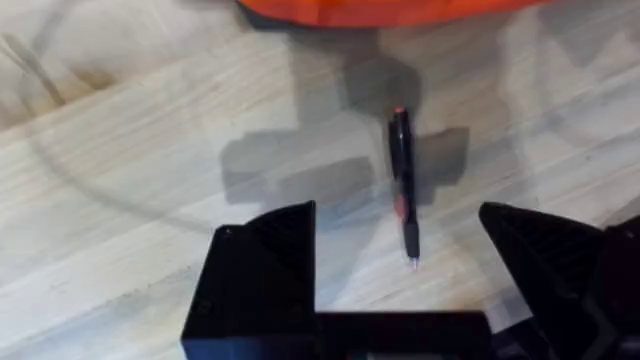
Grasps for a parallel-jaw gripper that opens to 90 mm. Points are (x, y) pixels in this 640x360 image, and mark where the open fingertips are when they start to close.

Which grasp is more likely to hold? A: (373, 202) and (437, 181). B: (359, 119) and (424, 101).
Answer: A

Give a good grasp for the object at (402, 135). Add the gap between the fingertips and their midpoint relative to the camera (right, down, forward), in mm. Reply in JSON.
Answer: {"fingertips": [[385, 185], [420, 177]], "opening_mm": 30, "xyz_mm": [68, -2, 289]}

